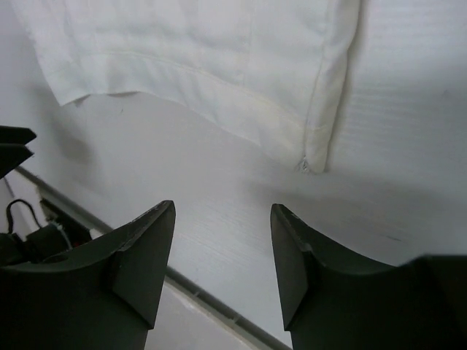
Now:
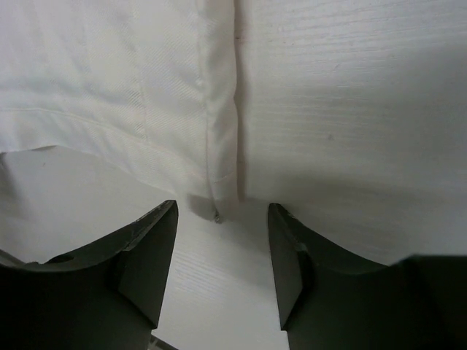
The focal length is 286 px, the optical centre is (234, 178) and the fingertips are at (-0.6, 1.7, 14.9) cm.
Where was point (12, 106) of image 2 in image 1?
[107, 50]
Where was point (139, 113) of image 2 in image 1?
[242, 59]
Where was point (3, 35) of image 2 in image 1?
out of view
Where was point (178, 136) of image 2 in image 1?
[281, 83]
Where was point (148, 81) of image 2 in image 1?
[260, 25]
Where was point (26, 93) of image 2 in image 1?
[124, 36]
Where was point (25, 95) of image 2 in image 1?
[122, 39]
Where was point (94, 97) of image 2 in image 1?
[194, 42]
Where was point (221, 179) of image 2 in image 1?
[319, 128]
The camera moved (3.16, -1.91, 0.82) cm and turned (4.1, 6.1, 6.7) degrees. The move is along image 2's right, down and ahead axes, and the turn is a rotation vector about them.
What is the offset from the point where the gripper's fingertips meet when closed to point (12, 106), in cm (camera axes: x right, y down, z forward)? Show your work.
Match in image 1: (107, 50)
Lens distortion: small
Corrected for the turn = (107, 50) rotated by (-4.1, -6.1, -6.7) degrees = (59, 85)
Disparity in x = 59 − 12 = 47 px
Pixels from centre = 59 − 234 = -175 px
Depth = (focal length × move right − pixels from centre × move ahead) / disparity = (286 × 3.16 − (-175) × 0.82) / 47 = (903.76 − (-143.5)) / 47 = 1047.26 / 47 = 22.3 cm
Right of the camera ≈ -17.6 cm
Down from the camera ≈ -5.7 cm
Offset = (right, down, depth) − fingertips = (-17.6, -5.7, 22.3) − (-0.6, 1.7, 14.9) = (-17.0, -7.4, 7.4) cm
If I closed now, would that point be between the fingertips? no
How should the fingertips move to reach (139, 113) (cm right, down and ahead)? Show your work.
Match in image 1: (242, 59)
Lens distortion: small
Corrected for the turn = (242, 59) rotated by (-4.1, -6.1, -6.7) degrees = (199, 83)
Disparity in x = 199 − 139 = 60 px
Pixels from centre = 199 − 234 = -35 px
Depth = (focal length × move right − pixels from centre × move ahead) / disparity = (286 × 3.16 − (-35) × 0.82) / 60 = (903.76 − (-28.7)) / 60 = 932.46 / 60 = 15.5 cm
Right of the camera = (x − centre x) × depth / focal length = (139 − 234) × 15.5 / 286 = -5.1 cm
Down from the camera = (y − centre y) × depth / focal length = (113 − 178) × 15.5 / 286 = -3.5 cm
Offset = (right, down, depth) − fingertips = (-5.1, -3.5, 15.5) − (-0.6, 1.7, 14.9) = (-4.5, -5.2, 0.6) cm
If I closed now, would that point be between the fingertips? no
